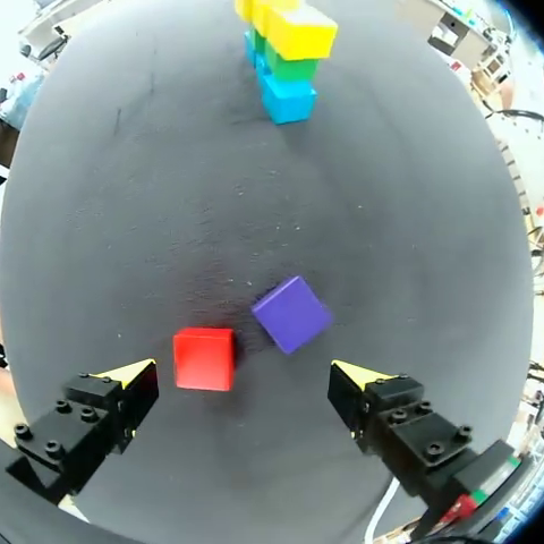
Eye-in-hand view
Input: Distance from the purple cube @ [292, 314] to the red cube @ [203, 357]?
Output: About 0.052m.
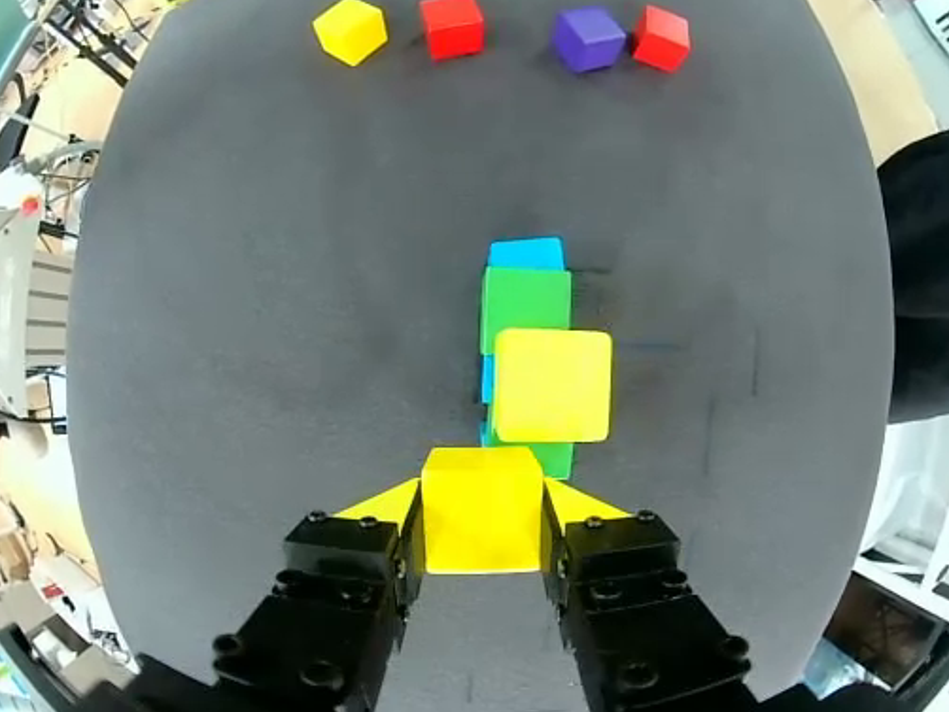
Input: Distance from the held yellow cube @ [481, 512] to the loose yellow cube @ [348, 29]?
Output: About 0.242m.
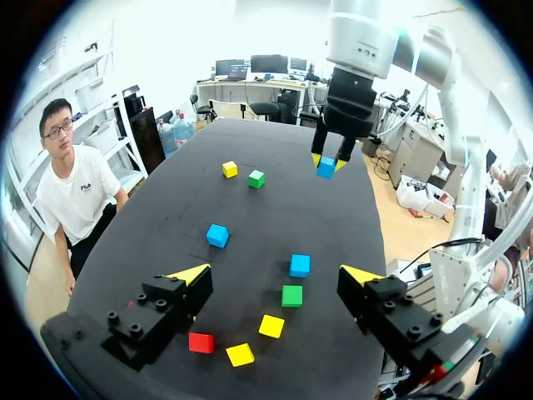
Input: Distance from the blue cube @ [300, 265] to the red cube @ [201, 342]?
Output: About 0.202m.
